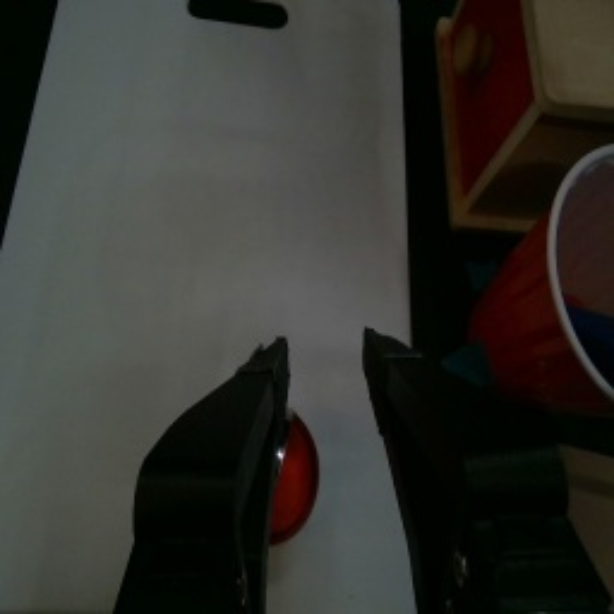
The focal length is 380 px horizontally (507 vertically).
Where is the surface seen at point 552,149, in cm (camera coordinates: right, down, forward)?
(14.1, -6.7, 21.3)

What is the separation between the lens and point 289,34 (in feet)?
0.989

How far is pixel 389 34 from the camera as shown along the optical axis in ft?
1.024

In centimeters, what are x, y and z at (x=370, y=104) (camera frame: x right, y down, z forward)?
(5.0, -12.0, 29.5)

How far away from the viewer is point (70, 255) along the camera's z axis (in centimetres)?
24.5

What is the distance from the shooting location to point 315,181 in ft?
0.903

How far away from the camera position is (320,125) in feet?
0.939

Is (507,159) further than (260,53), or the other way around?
(260,53)

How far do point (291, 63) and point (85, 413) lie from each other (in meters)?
0.239

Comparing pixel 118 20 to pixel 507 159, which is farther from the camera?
pixel 118 20

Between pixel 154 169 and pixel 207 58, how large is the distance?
8.1 cm

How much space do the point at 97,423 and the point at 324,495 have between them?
142mm

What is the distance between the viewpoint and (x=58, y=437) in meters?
0.221

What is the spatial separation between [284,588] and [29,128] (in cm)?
28.7

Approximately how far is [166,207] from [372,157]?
153 millimetres

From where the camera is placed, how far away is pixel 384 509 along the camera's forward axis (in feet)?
0.761

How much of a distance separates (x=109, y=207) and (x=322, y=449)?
188 mm

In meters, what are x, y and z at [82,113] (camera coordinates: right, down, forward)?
(-0.161, -0.104, 0.268)

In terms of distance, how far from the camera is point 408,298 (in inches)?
10.35

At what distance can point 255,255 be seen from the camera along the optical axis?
0.258 m
